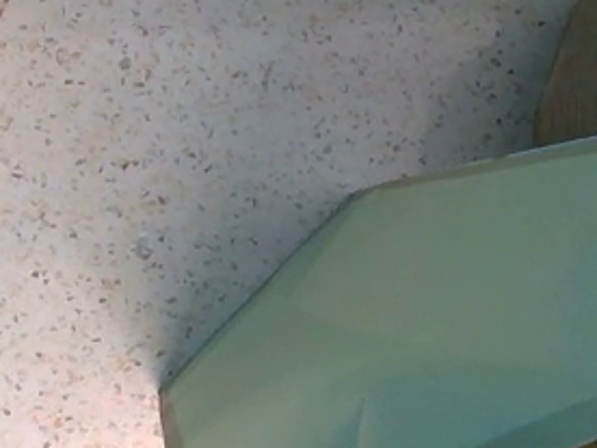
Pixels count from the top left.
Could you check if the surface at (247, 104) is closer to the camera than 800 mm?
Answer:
Yes
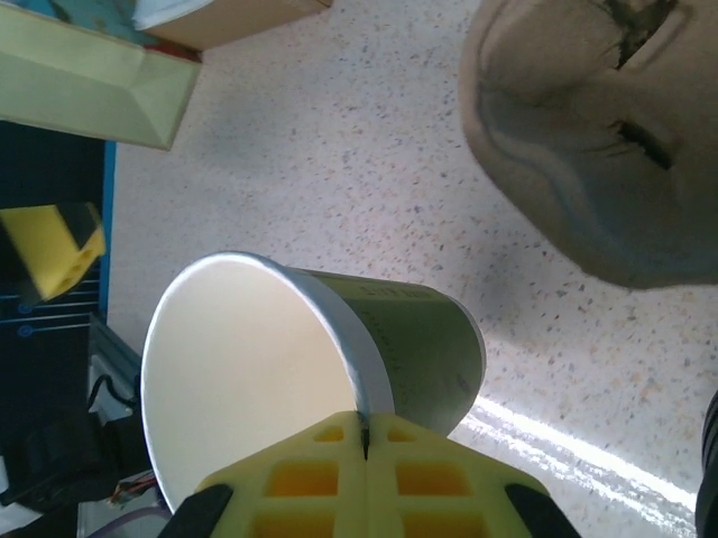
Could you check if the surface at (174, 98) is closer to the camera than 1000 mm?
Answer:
Yes
